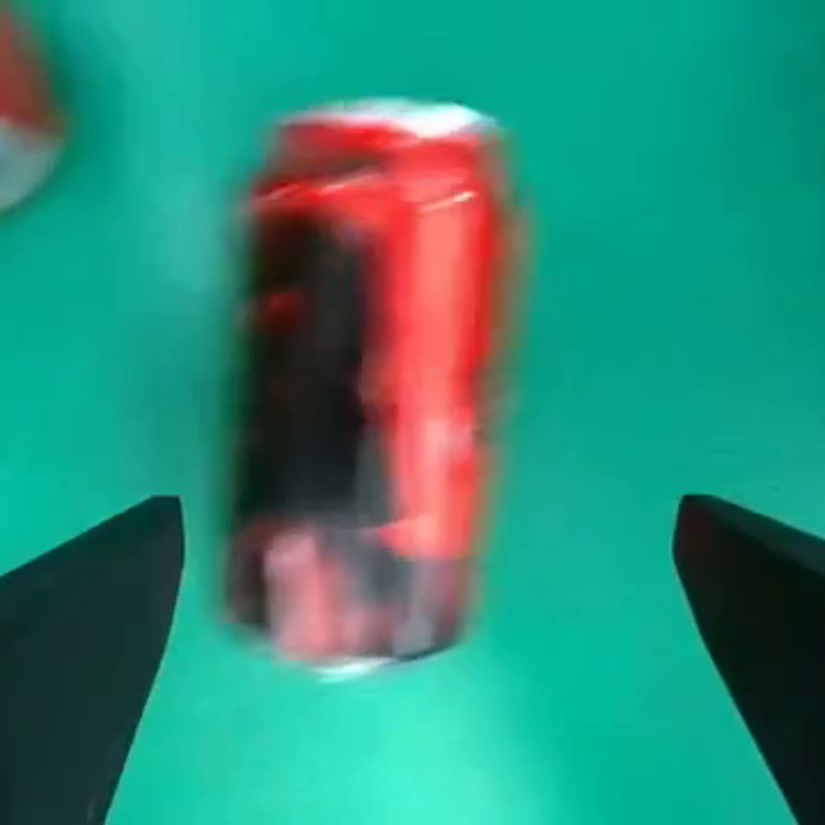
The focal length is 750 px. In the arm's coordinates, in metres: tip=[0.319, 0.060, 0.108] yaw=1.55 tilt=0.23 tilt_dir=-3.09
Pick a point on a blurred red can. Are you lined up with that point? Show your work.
Blurred red can: at (370, 376)
Going straight down, the gripper lands at: (431, 469)
Offset right in the image ≈ -0.013 m
Offset up in the image ≈ 0.019 m
Image right, in the arm's axes = (cos(yaw), sin(yaw)) = (cos(1.55), sin(1.55)) = (0.021, 1.000)
Image up, in the arm's axes = (-sin(yaw), cos(yaw)) = (-1.000, 0.021)
Move = offset right * image right + offset up * image up = -0.013 * (0.021, 1.000) + 0.019 * (-1.000, 0.021) = (-0.019, -0.013) m
Goal = tip + move = (0.319, 0.060) + (-0.019, -0.013) = (0.300, 0.047) m
Length of the move = sqrt((-0.019)^2 + (-0.013)^2) = 0.023 m
Lined up (within 0.02 m)? 0.023 >= 0.02, so no
